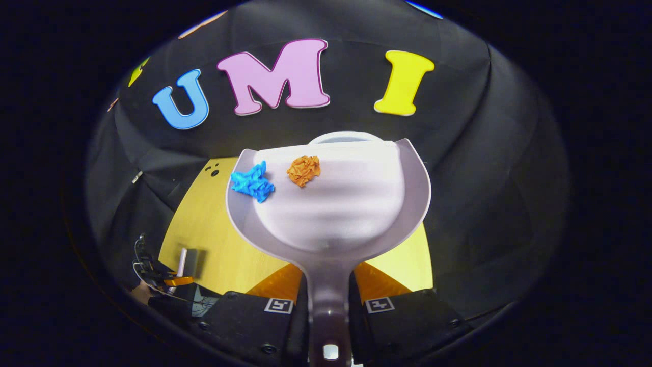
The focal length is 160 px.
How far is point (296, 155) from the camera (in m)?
0.195
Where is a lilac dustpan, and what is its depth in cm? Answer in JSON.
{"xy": [336, 213], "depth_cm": 16.4}
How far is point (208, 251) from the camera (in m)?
0.431
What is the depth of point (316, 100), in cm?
44.8
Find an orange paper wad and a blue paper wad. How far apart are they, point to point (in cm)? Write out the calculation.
Orange paper wad: pixel (304, 170), depth ≈ 18.2 cm
Blue paper wad: pixel (252, 182), depth ≈ 16.9 cm
Offset across the image ≈ 6.0 cm
Depth offset = 18.2 - 16.9 = 1.3 cm
Distance = √(offset across the image² + depth offset²) = √(6.0² + 1.3²) = 6.1 cm
